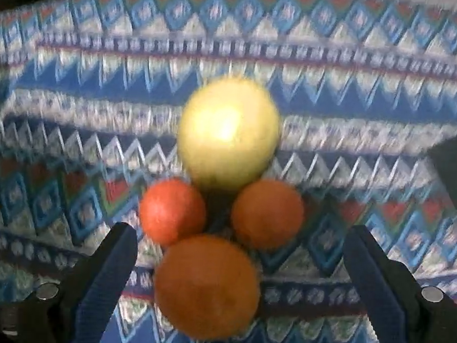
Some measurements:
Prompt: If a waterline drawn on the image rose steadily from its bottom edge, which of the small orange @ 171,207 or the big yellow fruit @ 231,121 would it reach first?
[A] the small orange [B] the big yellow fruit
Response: A

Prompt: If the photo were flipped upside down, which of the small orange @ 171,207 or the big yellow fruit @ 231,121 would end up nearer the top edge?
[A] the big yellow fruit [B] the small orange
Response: B

